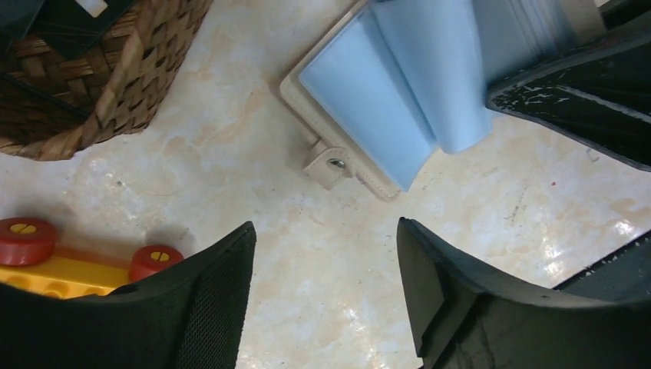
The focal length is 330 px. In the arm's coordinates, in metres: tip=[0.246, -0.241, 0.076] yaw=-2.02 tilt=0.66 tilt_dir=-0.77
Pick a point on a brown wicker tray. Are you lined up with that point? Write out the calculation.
Brown wicker tray: at (82, 100)
Where the gripper would land if it went straight down: (306, 191)
Error right in the image ≈ -0.114 m
Error up in the image ≈ 0.056 m
Image right, in the arm's axes = (cos(yaw), sin(yaw)) = (cos(-2.02), sin(-2.02)) = (-0.434, -0.901)
Image up, in the arm's axes = (-sin(yaw), cos(yaw)) = (0.901, -0.434)
Move = error right × image right + error up × image up = -0.114 × (-0.434, -0.901) + 0.056 × (0.901, -0.434) = (0.100, 0.078) m
Goal = tip + move = (0.246, -0.241) + (0.100, 0.078) = (0.346, -0.163) m
Distance to move = √(0.100² + 0.078²) = 0.127 m
Lined up (within 0.02 m)? 0.127 ≥ 0.02, so no
